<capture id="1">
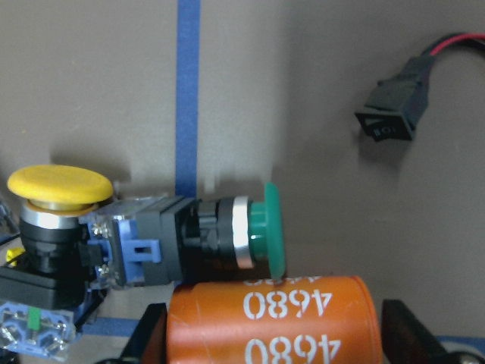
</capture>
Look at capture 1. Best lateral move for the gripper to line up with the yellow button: left.
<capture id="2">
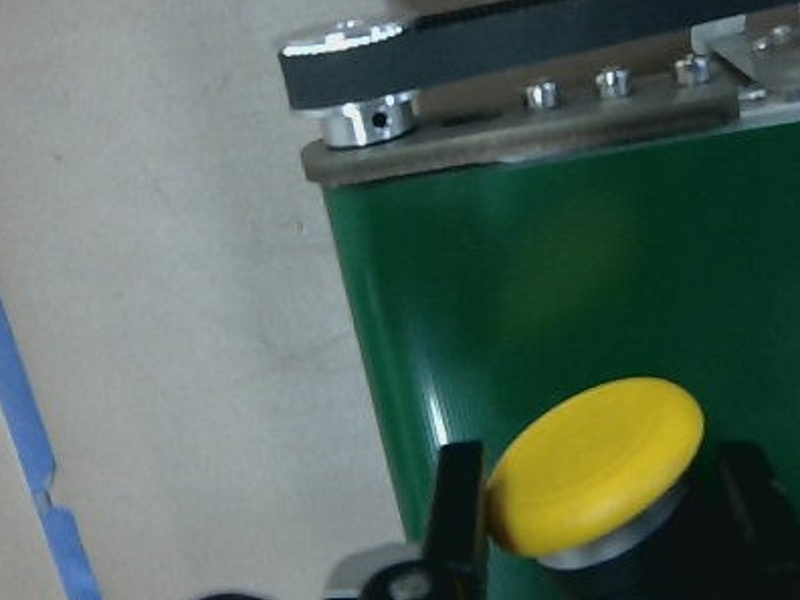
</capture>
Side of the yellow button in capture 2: right.
